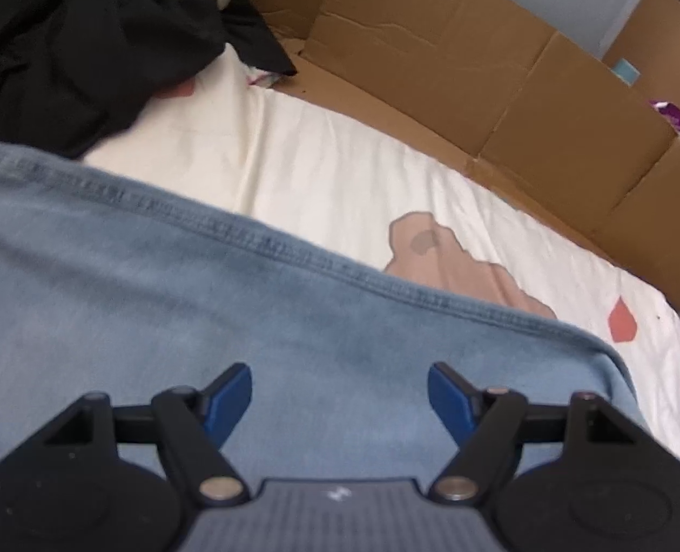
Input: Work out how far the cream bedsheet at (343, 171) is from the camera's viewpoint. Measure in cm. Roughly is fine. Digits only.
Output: 35
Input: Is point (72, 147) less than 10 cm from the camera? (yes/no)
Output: No
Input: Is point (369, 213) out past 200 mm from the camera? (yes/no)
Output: Yes
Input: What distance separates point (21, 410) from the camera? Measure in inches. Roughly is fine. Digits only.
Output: 6
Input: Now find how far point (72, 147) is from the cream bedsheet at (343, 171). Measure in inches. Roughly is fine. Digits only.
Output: 9
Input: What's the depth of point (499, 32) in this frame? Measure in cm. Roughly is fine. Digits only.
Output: 39
